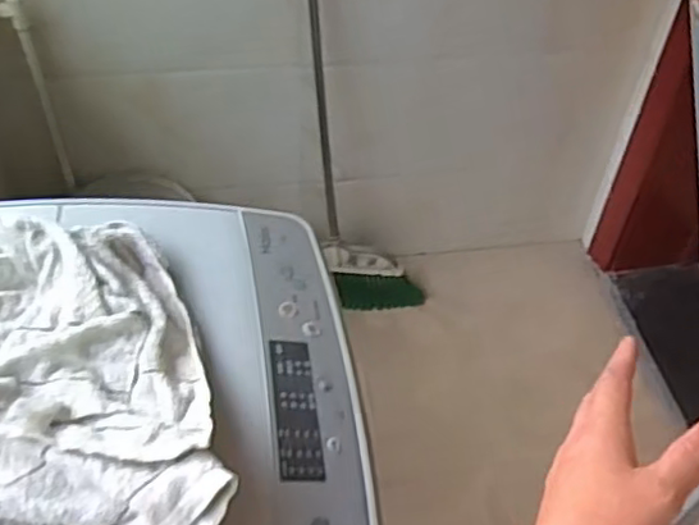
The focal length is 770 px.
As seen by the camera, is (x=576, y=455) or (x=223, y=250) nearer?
(x=576, y=455)

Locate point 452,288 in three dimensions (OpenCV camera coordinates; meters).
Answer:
(0.255, 0.065, 1.911)

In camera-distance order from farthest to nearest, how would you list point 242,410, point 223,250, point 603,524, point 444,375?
point 444,375 > point 223,250 > point 242,410 > point 603,524

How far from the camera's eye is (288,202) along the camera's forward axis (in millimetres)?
1792

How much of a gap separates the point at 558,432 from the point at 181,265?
1.333 metres

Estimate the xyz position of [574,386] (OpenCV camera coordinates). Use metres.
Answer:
(0.535, 0.294, 1.839)

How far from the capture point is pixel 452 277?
1.914 m

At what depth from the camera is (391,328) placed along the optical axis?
187.3 cm

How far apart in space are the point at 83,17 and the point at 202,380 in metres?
1.082

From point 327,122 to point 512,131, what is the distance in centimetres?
46.8

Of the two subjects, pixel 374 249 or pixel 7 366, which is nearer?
pixel 7 366

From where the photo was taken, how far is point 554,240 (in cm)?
195.6

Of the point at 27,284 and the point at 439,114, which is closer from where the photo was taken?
the point at 27,284

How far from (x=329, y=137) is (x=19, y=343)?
110.4 centimetres

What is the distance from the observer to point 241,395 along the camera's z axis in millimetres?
610

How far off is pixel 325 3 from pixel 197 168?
0.508 m

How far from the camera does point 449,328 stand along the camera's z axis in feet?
6.197

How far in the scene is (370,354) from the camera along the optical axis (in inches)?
72.49

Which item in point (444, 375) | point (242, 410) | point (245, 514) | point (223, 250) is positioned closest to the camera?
point (245, 514)

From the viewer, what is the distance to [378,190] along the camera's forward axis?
176.7 cm

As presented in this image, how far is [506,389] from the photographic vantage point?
1.856 meters

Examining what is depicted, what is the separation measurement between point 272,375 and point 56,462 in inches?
7.03

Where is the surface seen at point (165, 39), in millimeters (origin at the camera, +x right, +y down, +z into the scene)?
(-367, -446, 1533)
